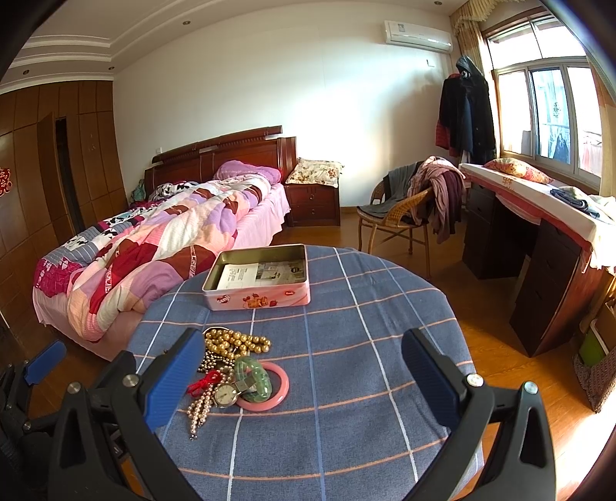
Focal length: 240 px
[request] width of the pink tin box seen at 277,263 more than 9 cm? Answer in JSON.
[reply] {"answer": true}
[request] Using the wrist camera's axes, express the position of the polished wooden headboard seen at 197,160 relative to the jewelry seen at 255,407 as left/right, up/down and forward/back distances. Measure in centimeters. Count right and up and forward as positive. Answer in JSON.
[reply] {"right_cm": -113.9, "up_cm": 135.5, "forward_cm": 212.5}
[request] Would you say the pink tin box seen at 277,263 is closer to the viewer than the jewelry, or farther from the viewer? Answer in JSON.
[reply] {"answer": "farther"}
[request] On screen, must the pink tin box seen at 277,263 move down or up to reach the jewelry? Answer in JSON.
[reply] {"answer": "down"}
